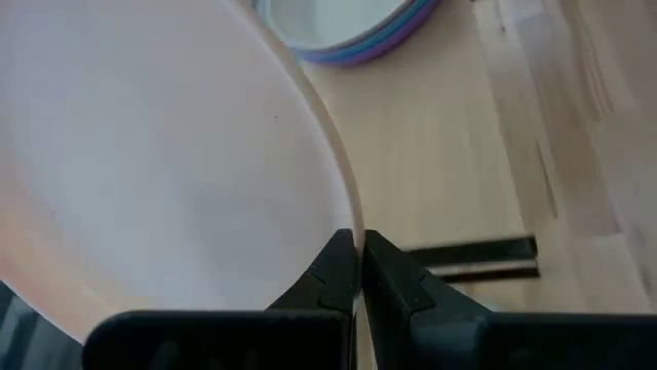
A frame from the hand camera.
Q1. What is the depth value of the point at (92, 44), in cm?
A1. Maybe 11.1 centimeters.

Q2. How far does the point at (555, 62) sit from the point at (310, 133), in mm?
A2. They're about 416 millimeters apart.

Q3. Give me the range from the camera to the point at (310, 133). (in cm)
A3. It's 10.1 centimeters away.

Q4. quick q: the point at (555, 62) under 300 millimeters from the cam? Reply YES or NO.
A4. NO

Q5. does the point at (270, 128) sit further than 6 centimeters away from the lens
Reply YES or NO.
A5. YES

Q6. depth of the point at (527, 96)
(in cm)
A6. About 39.2 centimeters.

